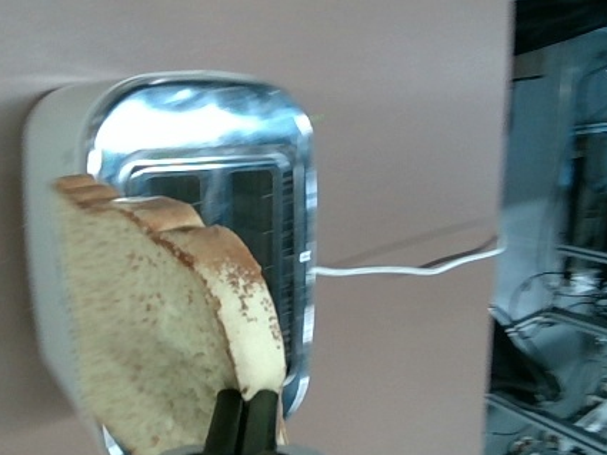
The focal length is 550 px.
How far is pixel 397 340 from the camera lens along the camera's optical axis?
72.7 centimetres

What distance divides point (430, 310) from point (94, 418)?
608 millimetres

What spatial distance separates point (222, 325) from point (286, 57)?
1.459 feet

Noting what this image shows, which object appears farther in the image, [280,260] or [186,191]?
[280,260]

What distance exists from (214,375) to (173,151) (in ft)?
0.561

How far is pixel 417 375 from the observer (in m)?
0.767

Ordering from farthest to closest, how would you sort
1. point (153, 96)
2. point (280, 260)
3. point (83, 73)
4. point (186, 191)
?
point (83, 73) > point (280, 260) > point (186, 191) > point (153, 96)

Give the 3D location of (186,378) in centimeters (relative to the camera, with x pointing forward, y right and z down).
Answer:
(16.8, -3.6, 4.6)

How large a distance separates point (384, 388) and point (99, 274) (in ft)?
1.972

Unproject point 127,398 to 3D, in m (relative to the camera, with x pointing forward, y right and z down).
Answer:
(0.191, -0.061, 0.060)

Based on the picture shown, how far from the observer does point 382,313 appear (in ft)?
2.299

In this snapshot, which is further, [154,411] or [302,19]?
[302,19]

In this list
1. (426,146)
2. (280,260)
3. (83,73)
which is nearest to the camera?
(280,260)

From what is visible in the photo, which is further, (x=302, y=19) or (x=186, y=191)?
(x=302, y=19)

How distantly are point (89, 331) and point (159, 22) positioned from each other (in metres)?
0.343

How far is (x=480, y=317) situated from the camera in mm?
833

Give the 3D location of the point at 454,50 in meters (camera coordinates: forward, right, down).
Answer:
(0.697, 0.190, -0.223)

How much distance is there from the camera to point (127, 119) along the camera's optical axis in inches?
11.15

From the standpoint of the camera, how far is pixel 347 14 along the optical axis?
586 mm

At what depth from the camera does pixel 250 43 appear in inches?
20.54

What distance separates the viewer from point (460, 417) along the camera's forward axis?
0.848 metres

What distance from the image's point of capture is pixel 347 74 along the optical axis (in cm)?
60.0
